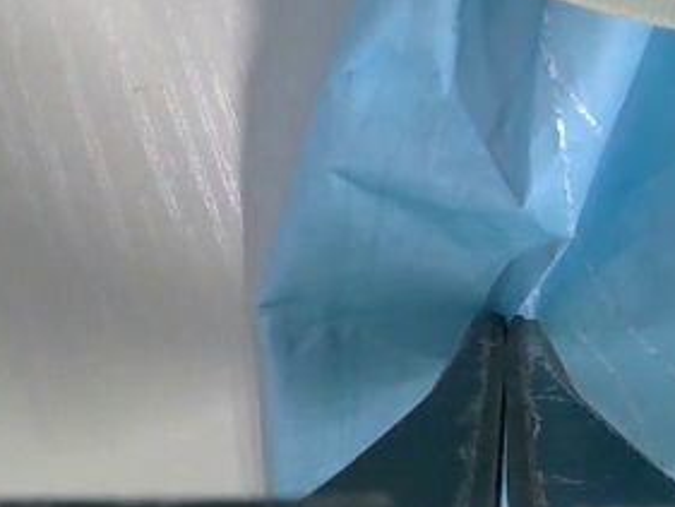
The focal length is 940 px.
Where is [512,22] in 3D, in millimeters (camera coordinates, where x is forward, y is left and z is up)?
(122, -23, 31)

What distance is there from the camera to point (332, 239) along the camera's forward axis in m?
0.136

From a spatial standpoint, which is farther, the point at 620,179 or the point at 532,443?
the point at 620,179

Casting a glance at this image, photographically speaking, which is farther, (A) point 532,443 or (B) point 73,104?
(B) point 73,104

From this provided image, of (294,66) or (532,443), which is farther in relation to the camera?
(294,66)

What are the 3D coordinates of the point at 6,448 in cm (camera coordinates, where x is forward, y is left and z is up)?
(14.0, 4.5, -2.7)

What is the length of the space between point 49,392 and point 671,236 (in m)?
0.092

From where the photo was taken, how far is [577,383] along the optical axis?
14.3 cm

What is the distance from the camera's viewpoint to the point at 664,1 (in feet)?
0.283

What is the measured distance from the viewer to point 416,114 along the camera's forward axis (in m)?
0.126

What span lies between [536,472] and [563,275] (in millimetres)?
55

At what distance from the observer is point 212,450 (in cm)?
14.5

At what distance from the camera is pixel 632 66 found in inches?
4.83

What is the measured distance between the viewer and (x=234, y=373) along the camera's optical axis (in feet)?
0.473

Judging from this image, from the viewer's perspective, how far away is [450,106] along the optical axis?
4.92 inches

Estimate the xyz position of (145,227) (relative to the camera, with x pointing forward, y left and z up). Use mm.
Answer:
(139, 27, 4)

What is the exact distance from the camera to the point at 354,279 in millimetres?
138

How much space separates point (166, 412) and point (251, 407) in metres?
0.012

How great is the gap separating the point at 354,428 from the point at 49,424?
4.3cm

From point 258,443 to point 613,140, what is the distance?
70 millimetres
